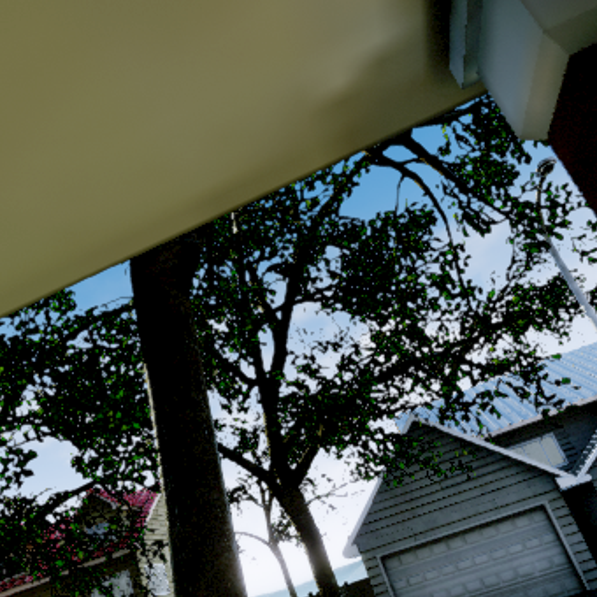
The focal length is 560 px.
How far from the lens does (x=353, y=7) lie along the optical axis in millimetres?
710

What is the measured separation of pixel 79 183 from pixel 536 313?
19.2 m

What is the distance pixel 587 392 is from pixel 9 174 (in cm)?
2735

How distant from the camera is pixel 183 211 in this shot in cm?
90

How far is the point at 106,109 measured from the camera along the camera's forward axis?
697mm

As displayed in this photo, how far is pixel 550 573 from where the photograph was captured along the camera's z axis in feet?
51.1

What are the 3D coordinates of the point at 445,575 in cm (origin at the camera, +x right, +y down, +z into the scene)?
(426, 819, 1607)

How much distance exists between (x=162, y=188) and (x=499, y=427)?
2570cm

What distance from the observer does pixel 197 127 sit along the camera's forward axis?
0.77m

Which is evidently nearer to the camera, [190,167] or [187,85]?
[187,85]

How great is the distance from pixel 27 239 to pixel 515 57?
2.25 feet

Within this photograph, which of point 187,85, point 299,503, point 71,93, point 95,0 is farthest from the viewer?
point 299,503

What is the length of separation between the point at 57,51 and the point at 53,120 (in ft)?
0.29

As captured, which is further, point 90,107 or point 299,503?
point 299,503

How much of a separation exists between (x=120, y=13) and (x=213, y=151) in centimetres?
24

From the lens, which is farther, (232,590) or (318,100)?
(232,590)

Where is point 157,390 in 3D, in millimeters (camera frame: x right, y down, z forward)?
(-1427, 936, 5422)

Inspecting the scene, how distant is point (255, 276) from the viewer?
1908 centimetres

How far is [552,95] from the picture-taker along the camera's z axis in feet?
2.18

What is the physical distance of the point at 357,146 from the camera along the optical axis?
92 centimetres

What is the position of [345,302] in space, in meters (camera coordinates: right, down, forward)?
(1.25, 0.22, 16.34)

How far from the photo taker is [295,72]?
757mm

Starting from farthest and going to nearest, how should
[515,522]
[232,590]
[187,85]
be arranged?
[515,522] → [232,590] → [187,85]
